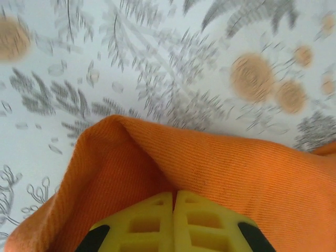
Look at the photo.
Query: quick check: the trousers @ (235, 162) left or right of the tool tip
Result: I'd say right.
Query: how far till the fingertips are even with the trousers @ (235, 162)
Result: 25 mm forward.
